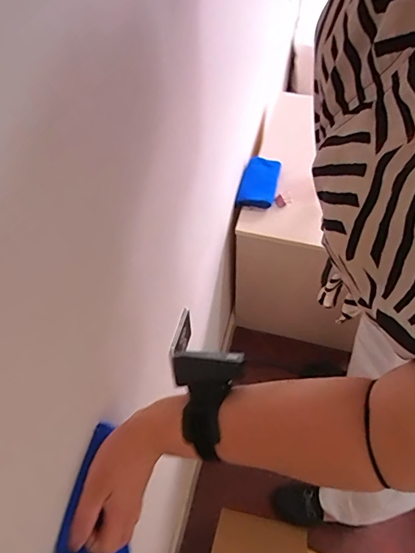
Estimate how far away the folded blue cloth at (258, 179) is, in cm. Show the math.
Endpoints: (264, 158), (252, 207)
Actual size ≈ 12.7 cm
Size in pixels = √((264 - 252)² + (207 - 158)²) = 50 px
Focal length ≈ 440 px
Depth = focal length · actual size / size in pixels = 440 · 12.7 / 50 = 111.8 cm
